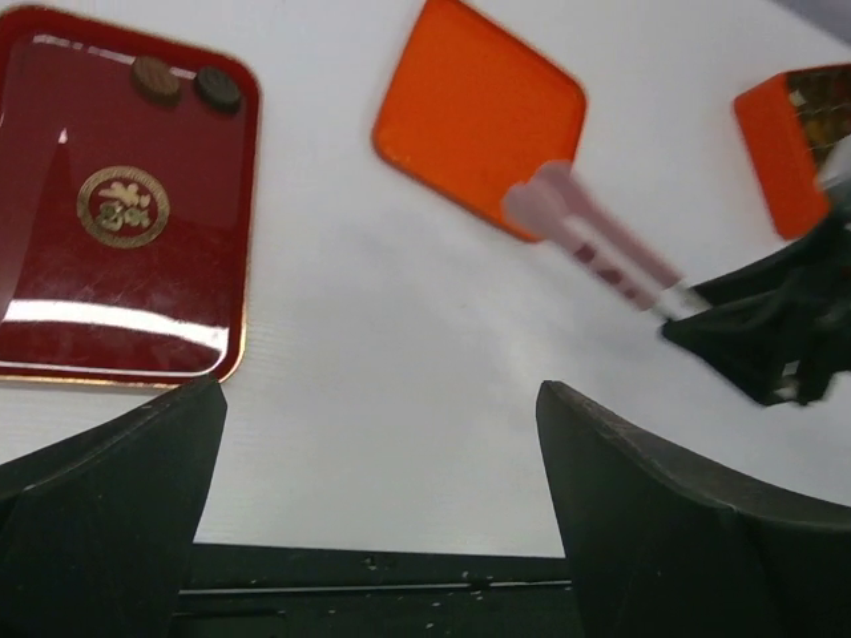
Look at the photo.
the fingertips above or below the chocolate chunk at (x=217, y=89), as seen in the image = below
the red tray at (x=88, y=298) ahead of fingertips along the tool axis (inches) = 6.2
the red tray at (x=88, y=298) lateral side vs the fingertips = left
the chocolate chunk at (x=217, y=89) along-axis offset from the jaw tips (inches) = 11.9
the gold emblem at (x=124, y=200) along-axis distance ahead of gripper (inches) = 8.7
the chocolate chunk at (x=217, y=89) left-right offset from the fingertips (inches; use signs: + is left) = 5.0
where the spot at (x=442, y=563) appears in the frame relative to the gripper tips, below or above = below
